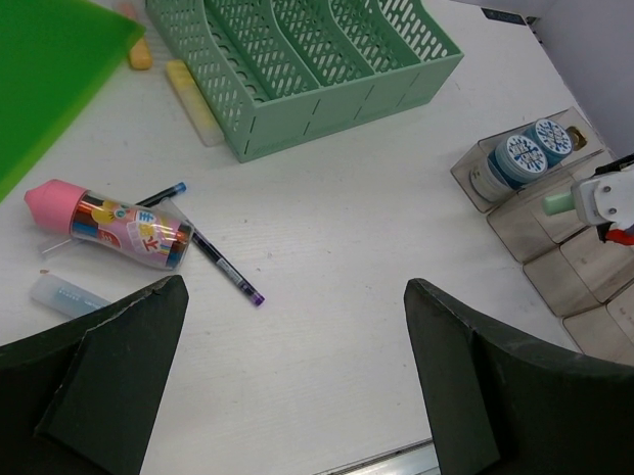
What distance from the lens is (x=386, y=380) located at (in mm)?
389

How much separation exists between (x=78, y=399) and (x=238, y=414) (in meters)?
0.278

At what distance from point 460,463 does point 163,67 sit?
508 mm

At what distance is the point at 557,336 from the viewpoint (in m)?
0.484

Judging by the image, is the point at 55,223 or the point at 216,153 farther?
the point at 216,153

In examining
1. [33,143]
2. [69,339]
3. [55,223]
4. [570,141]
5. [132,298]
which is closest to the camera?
[69,339]

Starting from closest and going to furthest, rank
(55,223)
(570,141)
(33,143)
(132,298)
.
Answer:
(132,298) → (55,223) → (33,143) → (570,141)

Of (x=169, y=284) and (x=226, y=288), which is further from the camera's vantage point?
(x=226, y=288)

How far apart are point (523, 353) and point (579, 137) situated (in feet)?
2.210

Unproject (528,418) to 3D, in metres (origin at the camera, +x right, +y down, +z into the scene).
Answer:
(0.035, 0.030, 0.067)

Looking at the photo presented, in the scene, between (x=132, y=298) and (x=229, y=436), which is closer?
(x=132, y=298)

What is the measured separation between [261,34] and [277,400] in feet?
1.330

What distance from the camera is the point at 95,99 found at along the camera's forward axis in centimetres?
42.6

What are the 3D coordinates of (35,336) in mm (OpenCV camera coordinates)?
(-64, 22, 88)

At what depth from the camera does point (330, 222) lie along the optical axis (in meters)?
0.453

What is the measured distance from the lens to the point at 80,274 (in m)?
0.343

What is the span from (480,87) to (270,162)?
1.381ft

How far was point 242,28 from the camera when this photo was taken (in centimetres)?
49.9

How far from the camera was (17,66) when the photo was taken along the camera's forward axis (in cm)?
40.6

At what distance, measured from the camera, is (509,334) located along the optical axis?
0.091 meters

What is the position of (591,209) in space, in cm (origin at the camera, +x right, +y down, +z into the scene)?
(24.8, -2.5, 36.4)

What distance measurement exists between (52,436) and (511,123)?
2.368ft

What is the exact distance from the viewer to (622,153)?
754 millimetres
